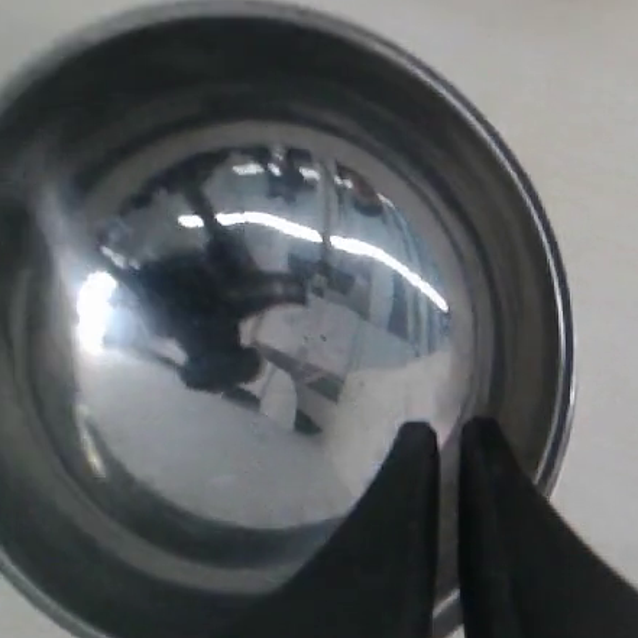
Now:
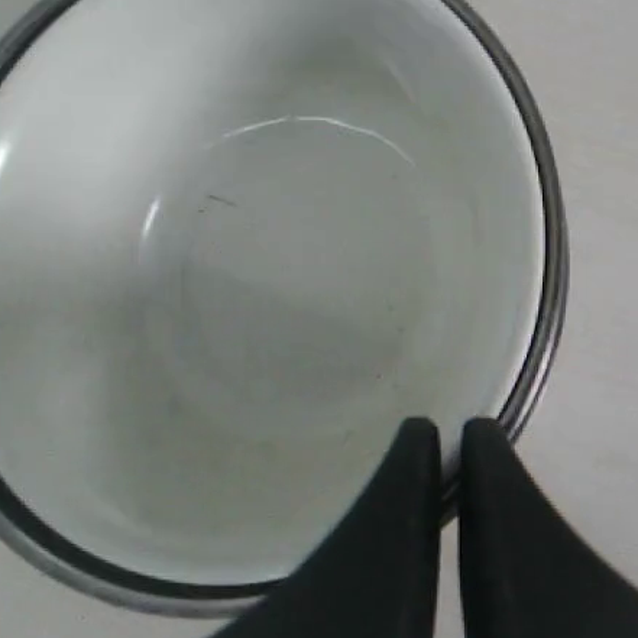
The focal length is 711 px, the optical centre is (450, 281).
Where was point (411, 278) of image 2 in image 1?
[446, 383]
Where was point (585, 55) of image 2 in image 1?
[602, 164]
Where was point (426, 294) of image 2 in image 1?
[461, 399]
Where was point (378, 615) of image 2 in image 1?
on the gripper
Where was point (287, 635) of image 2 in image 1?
on the gripper
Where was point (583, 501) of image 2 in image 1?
hidden
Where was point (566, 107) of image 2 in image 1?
[585, 213]
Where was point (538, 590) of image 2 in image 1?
on the gripper
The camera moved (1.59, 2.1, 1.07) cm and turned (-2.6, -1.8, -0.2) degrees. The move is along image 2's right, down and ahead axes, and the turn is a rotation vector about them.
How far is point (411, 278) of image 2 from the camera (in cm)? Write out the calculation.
Same point in image 1: (446, 383)
Lens distortion: small
With the camera's turn undone = (446, 383) rotated by (2.6, 1.8, 0.2) degrees = (468, 350)
Parallax in y = 350 - 278 = 72 px
Pixels from centre = 350 - 281 = 69 px
Depth = (focal length * move down - pixels from centre * move ahead) / parallax = (711 * 2.1 - 69 * 1.07) / 72 = (1493.1 - 73.83) / 72 = 1419.27 / 72 = 19.7 cm
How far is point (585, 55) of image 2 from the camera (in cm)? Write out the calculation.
Same point in image 1: (602, 164)
Lens distortion: small
With the camera's turn undone = (602, 164) rotated by (2.6, 1.8, 0.2) degrees = (627, 130)
Parallax in y = 130 - 55 = 75 px
Pixels from centre = 130 - 281 = -151 px
Depth = (focal length * move down - pixels from centre * move ahead) / parallax = (711 * 2.1 - (-151) * 1.07) / 75 = (1493.1 - (-161.57)) / 75 = 1654.67 / 75 = 22.1 cm
